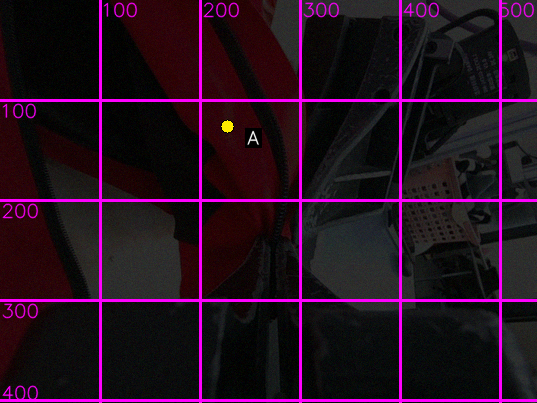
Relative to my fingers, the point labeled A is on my left.
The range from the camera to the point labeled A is 127 mm.
